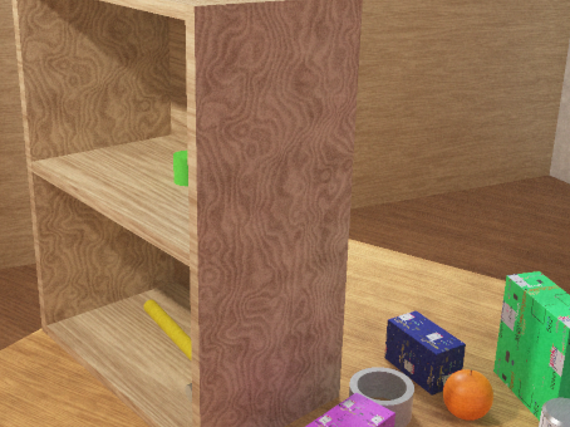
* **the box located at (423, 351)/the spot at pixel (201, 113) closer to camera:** spot at pixel (201, 113)
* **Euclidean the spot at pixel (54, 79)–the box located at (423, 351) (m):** 0.73
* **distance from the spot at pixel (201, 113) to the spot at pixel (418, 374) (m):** 0.62
